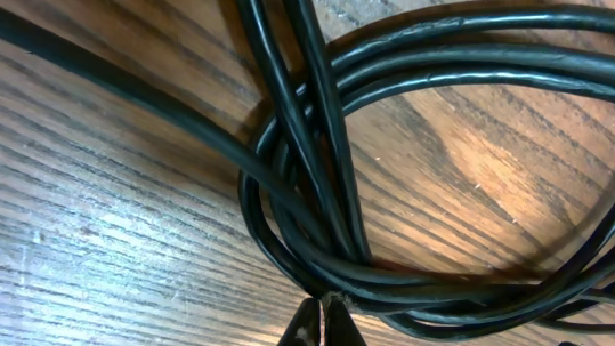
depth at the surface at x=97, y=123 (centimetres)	7
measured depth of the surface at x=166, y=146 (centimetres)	8
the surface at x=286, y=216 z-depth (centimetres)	9
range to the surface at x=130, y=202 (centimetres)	8
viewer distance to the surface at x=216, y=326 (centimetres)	11
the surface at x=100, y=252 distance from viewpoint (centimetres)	9
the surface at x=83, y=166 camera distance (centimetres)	8
